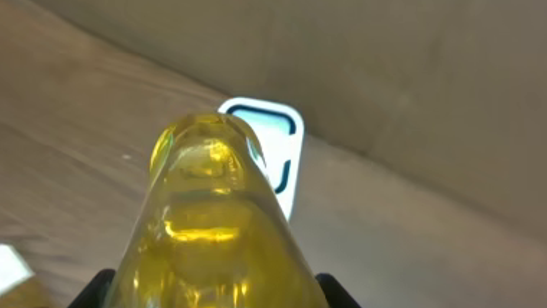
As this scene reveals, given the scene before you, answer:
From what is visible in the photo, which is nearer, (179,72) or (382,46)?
(382,46)

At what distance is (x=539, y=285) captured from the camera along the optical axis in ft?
1.686

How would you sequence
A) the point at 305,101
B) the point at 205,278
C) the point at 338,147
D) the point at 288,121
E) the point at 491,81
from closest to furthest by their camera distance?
the point at 205,278 → the point at 491,81 → the point at 288,121 → the point at 305,101 → the point at 338,147

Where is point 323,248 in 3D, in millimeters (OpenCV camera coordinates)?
(50, 97, 496)

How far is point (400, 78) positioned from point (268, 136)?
0.136 metres

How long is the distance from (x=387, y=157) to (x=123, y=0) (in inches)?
14.03

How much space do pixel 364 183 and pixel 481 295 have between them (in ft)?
0.519

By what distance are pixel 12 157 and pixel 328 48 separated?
36.0 centimetres

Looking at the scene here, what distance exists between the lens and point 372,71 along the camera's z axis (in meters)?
0.454

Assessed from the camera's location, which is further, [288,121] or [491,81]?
[288,121]

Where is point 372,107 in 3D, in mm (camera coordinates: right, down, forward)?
(100, -49, 490)

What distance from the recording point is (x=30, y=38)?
577 millimetres

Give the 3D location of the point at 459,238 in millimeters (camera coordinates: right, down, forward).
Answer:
(198, 89, 527)

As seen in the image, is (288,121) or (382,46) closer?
(382,46)

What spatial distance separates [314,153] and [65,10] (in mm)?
379

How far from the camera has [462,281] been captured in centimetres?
50.3

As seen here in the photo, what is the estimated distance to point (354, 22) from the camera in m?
0.417

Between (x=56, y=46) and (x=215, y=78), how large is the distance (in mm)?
215

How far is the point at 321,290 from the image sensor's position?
0.086m

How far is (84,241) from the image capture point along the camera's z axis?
1.509ft

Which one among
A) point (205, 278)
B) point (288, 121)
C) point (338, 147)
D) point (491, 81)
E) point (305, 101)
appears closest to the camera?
point (205, 278)

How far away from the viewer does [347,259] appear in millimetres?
494

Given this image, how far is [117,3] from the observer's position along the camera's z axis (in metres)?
0.536
